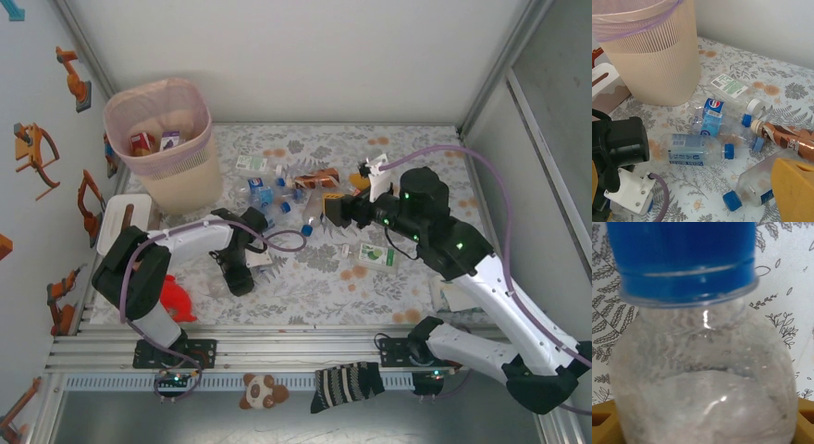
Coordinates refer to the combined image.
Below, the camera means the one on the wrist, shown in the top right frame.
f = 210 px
### Check whether the pink liner located at (641, 21) sits less than 28 cm away from the jaw tips. Answer in JSON.
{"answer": false}

### Check whether the blue-labelled bottle located at (695, 149) sits less than 20 cm away from the jaw tips. Answer in JSON.
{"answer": false}

